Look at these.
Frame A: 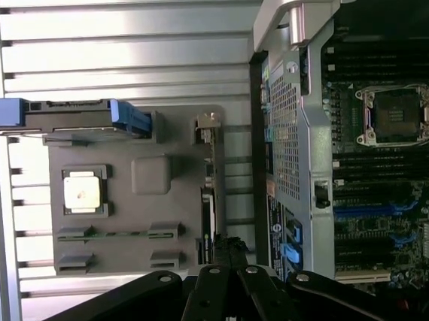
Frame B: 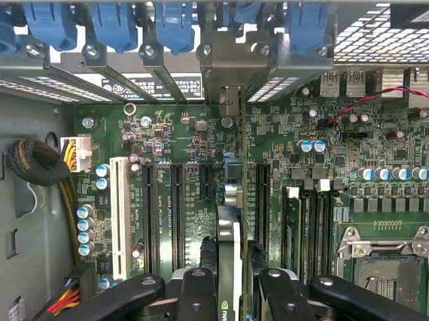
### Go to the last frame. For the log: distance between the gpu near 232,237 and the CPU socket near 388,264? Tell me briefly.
~0.152 meters

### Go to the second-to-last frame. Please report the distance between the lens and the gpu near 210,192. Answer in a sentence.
The camera is 0.306 meters from the gpu near 210,192.

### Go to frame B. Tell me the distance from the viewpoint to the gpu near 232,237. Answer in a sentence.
I'd say 0.142 meters.

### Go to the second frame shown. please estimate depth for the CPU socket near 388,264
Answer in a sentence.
The CPU socket near 388,264 sits about 0.221 meters away.

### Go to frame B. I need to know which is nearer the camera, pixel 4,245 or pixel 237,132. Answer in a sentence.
Pixel 4,245 sits closer.

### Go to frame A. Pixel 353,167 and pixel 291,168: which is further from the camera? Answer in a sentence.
Pixel 353,167 lies farther out.

